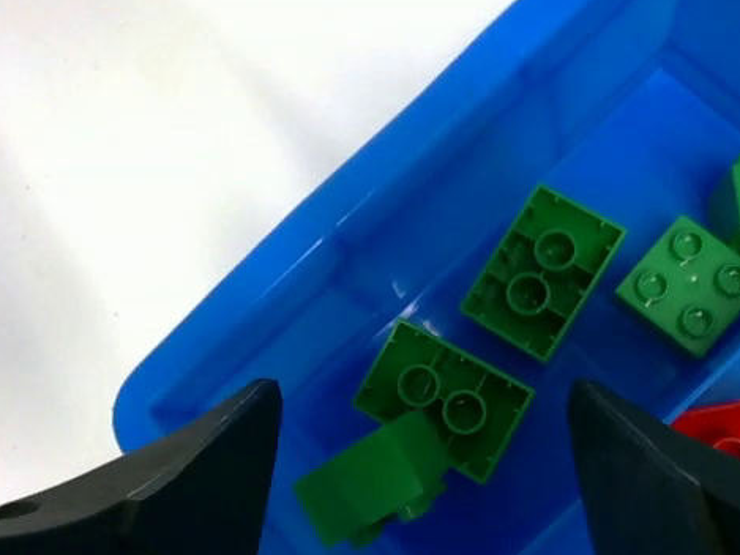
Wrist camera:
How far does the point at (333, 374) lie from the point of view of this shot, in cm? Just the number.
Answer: 21
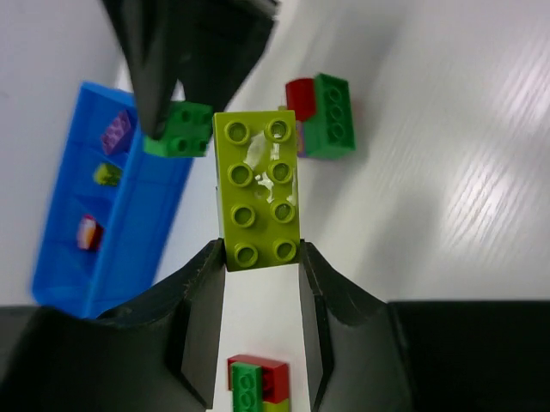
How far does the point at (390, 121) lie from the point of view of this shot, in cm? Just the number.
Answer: 29
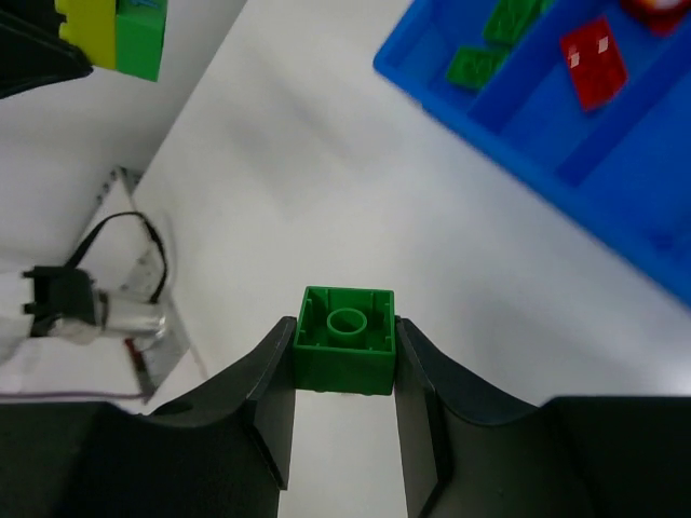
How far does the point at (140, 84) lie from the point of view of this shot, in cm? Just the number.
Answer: 72
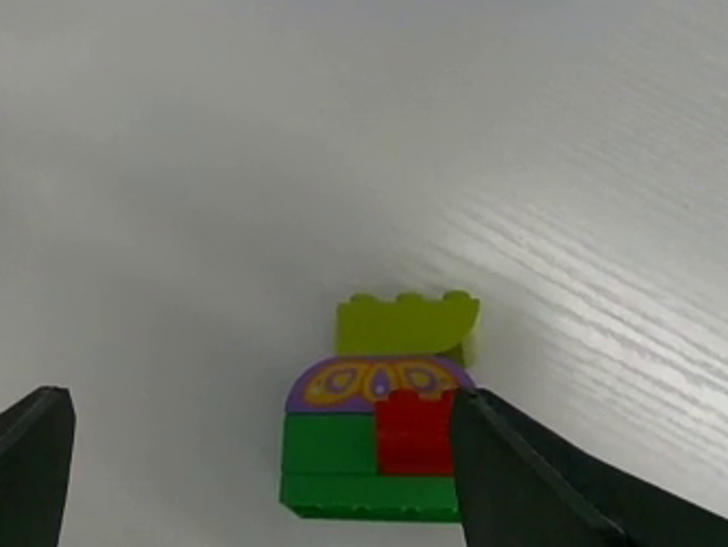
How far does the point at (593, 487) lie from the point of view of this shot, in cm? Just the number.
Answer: 10
